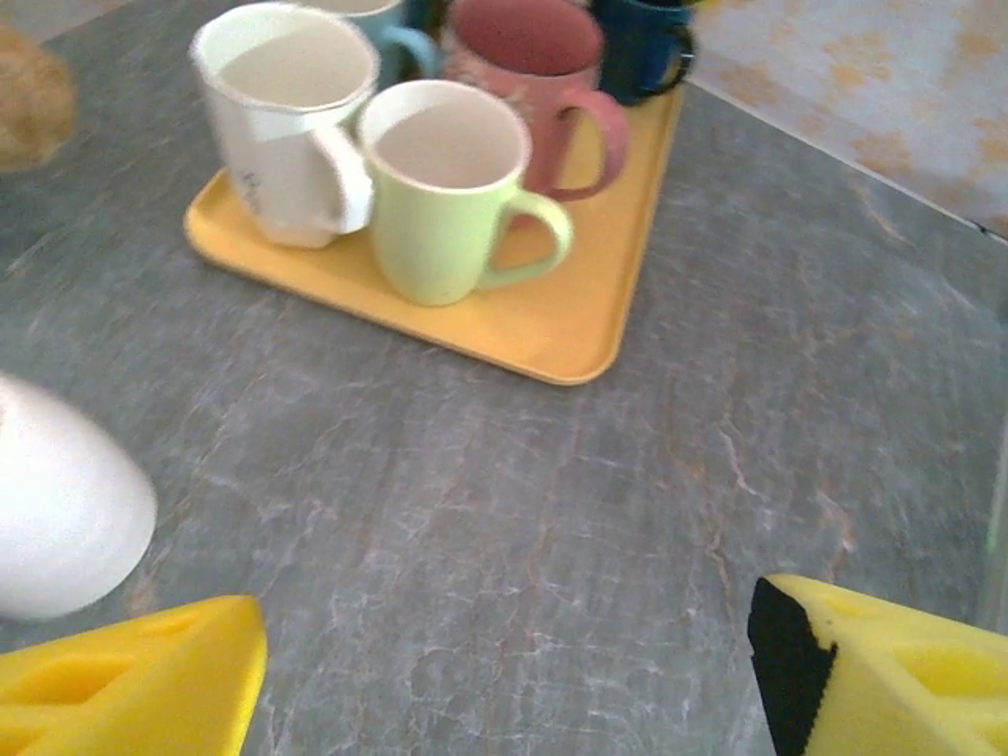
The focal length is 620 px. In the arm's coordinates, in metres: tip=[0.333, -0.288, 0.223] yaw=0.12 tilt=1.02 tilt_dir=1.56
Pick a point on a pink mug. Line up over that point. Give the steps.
Pink mug: pixel (526, 51)
Going straight down, the gripper lands at: (414, 707)
Gap right in the image: about 0.037 m
Gap up in the image: about 0.345 m
Image right, in the arm's axes = (cos(yaw), sin(yaw)) = (cos(0.12), sin(0.12)) = (0.993, 0.120)
Image up, in the arm's axes = (-sin(yaw), cos(yaw)) = (-0.120, 0.993)
Move = gap right * image right + gap up * image up = 0.037 * (0.993, 0.120) + 0.345 * (-0.120, 0.993) = (-0.005, 0.347) m
New position = tip + move = (0.333, -0.288) + (-0.005, 0.347) = (0.328, 0.059) m
Length of the move = sqrt((-0.005)^2 + 0.347^2) = 0.347 m
Already lined up (within 0.02 m)? 0.347 >= 0.02, so no
